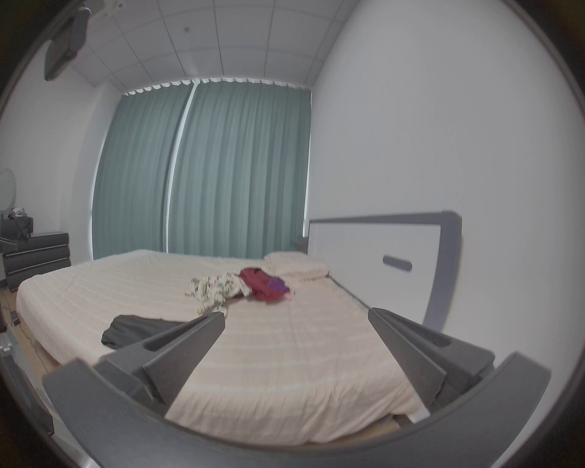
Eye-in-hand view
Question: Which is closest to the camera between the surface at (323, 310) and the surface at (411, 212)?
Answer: The surface at (411, 212).

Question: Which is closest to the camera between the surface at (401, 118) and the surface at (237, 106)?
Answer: The surface at (401, 118).

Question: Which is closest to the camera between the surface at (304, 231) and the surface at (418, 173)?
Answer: The surface at (418, 173).

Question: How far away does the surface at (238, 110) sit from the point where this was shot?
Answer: 1.766m.

